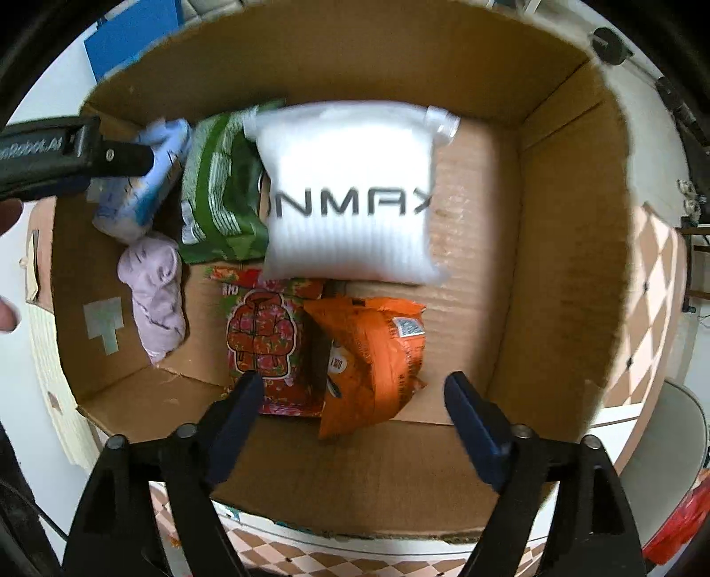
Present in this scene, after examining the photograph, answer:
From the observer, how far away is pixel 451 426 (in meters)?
0.193

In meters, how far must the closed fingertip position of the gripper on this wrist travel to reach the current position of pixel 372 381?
0.015

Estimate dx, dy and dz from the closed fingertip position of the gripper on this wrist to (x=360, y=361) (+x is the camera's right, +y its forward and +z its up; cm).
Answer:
(0.3, 1.7, 0.4)

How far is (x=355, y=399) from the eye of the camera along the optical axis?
0.496ft

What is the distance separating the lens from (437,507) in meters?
0.111

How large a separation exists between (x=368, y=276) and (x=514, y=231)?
112 mm

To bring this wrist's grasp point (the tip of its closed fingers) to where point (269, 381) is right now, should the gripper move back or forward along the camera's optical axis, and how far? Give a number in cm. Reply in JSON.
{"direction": "forward", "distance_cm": 3.9}

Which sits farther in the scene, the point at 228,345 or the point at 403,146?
the point at 228,345

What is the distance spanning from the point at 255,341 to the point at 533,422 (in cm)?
17.6

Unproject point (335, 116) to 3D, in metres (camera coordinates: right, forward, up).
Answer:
(-0.009, 0.121, 0.098)

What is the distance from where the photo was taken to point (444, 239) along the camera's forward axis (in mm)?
172

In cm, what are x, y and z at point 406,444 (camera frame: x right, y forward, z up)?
(3.8, 17.1, -10.0)

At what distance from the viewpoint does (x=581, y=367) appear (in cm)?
9.0

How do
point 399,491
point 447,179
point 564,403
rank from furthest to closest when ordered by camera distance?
point 447,179 > point 399,491 > point 564,403

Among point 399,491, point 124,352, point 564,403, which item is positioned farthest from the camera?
point 124,352

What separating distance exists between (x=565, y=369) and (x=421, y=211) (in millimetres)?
107

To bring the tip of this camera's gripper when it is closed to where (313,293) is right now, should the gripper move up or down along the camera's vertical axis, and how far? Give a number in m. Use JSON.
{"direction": "up", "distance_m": 0.041}

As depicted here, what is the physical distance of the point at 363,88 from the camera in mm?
139

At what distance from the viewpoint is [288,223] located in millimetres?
126

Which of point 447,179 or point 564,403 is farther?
point 447,179

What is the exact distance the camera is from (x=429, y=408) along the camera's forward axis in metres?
0.194

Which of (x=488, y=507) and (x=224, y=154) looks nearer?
(x=488, y=507)

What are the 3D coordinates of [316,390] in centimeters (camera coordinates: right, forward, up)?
(-2.5, 18.4, -6.2)

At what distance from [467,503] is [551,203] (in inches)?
6.97

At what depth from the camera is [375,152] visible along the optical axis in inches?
4.53

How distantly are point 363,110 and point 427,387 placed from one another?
0.616 ft

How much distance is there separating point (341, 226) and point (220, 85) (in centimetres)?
14.0
